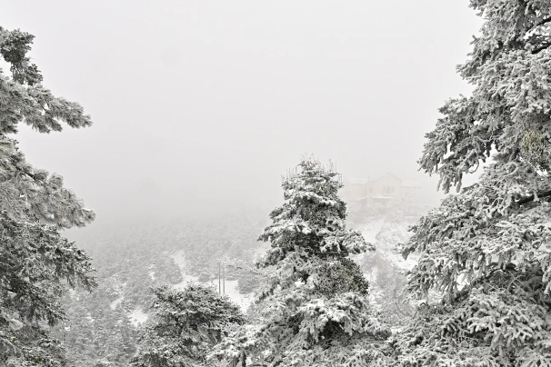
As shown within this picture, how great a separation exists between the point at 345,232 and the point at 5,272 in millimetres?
7151

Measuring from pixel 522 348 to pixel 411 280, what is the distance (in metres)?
1.75

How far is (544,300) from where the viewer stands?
6.31m

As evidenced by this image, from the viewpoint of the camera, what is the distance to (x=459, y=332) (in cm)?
652

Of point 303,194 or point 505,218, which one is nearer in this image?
point 505,218

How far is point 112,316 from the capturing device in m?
61.2

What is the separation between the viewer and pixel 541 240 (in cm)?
587

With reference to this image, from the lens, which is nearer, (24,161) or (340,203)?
(24,161)

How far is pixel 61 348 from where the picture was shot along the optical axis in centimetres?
1079

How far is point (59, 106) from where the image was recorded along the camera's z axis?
805 cm

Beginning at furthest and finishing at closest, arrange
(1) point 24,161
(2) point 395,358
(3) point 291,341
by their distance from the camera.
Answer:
1. (3) point 291,341
2. (2) point 395,358
3. (1) point 24,161

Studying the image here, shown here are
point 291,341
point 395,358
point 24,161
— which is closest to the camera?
point 24,161

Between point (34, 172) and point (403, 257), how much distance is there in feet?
18.0

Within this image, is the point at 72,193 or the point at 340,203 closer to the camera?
the point at 72,193

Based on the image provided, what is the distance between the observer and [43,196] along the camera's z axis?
6.01 meters

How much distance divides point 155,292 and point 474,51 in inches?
520

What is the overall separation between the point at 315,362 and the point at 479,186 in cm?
482

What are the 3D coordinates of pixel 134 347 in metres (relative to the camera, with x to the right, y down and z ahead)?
(-10.41, 12.36, 36.46)

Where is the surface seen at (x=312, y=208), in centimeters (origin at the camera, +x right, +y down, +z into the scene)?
(86, 60, 1100)

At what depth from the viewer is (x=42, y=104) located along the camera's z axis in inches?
291

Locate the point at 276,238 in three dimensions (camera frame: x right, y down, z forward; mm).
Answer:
(67, 1258, 10837)

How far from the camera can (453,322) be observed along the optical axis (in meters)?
6.64

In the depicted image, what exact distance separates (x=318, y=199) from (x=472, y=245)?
4.64 metres
